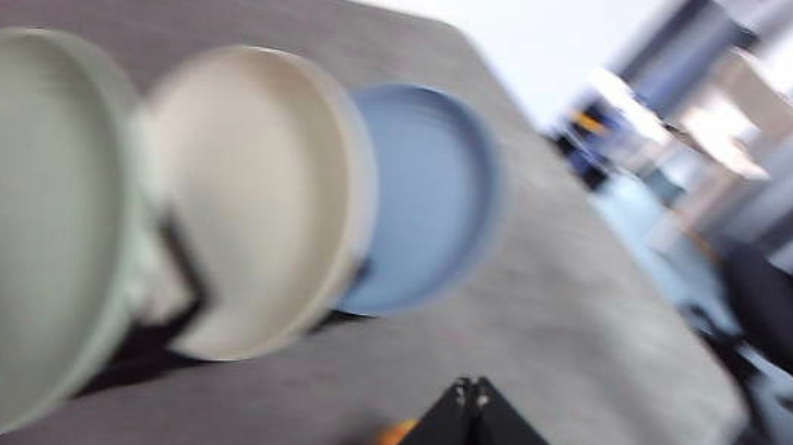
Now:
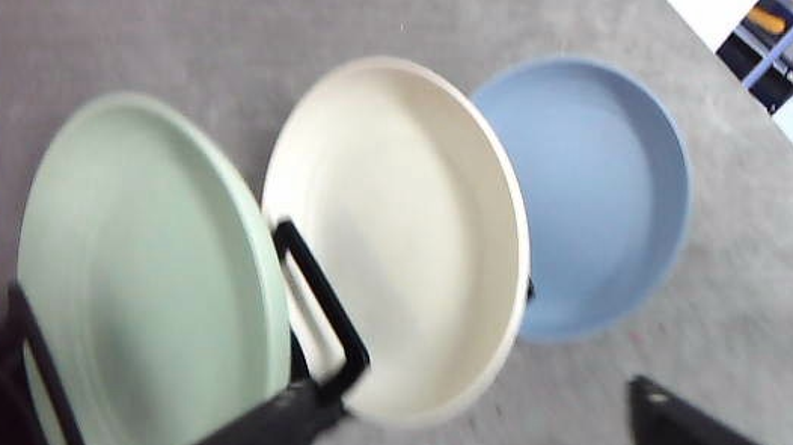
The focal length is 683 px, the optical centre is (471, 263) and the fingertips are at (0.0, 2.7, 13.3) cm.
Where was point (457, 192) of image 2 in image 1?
[308, 170]
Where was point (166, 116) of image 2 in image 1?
[64, 49]
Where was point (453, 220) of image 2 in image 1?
[304, 189]
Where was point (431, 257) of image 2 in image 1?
[282, 219]
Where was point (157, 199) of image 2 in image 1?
[40, 125]
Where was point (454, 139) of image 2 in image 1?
[314, 121]
